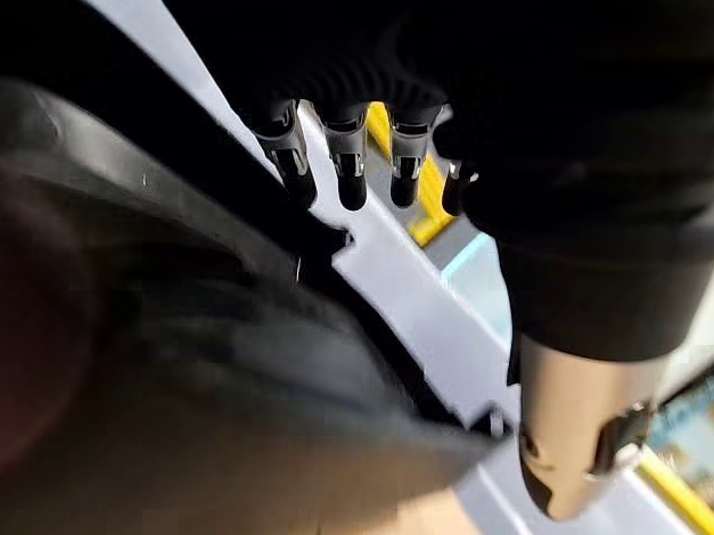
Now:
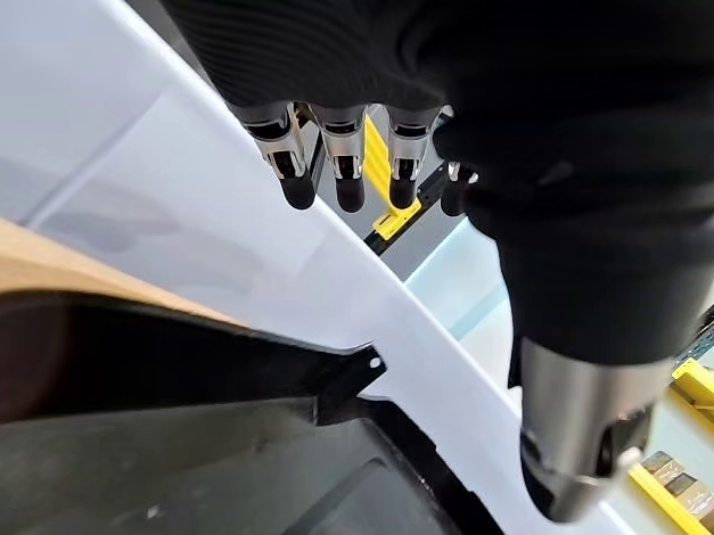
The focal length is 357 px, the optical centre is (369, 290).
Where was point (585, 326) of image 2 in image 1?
on the gripper
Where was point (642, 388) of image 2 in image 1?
on the gripper
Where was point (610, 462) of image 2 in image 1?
on the gripper
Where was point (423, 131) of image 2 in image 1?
on the gripper
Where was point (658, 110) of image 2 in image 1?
on the gripper
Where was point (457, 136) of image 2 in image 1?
on the gripper
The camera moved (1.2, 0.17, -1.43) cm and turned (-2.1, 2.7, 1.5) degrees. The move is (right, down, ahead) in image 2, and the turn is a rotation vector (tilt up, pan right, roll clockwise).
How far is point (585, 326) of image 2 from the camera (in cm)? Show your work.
Same point in image 1: it moves with the camera, so can't triangulate
Depth ≈ 7.2 cm
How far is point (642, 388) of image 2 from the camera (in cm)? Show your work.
Same point in image 1: it moves with the camera, so can't triangulate
Depth ≈ 7.7 cm
